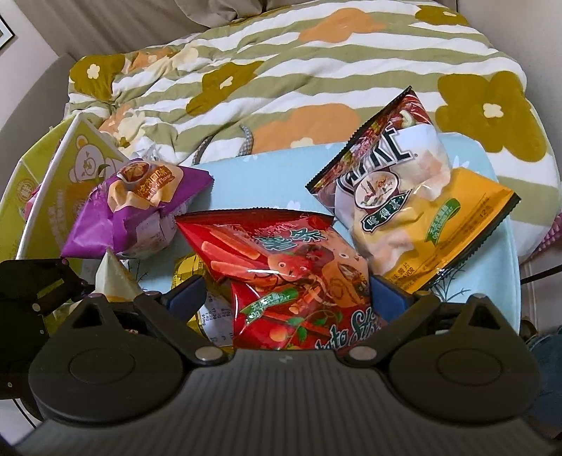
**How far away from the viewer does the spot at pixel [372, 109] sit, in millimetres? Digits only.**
477

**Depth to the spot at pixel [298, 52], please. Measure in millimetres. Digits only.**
613

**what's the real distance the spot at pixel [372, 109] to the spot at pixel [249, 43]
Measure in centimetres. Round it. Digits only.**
56

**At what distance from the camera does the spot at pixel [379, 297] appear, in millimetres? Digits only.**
115

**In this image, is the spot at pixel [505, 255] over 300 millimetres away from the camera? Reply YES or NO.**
NO

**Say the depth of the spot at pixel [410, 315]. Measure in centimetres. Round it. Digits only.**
7

